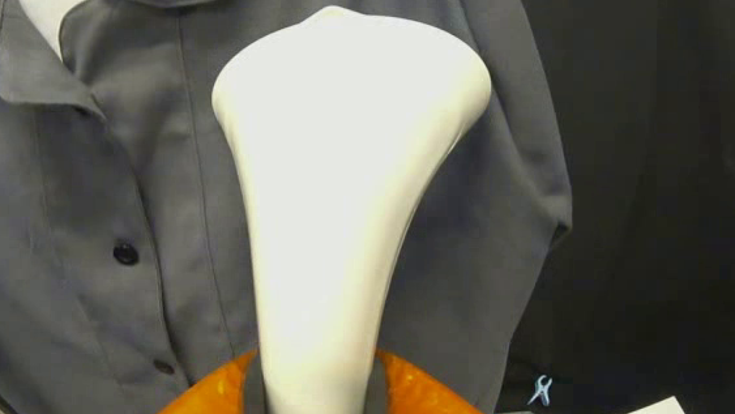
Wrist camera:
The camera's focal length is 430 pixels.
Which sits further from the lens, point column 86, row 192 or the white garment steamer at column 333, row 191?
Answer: Point column 86, row 192.
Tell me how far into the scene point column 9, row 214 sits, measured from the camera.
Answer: Approx. 0.191 metres.
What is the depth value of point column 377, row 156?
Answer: Approx. 0.123 metres.
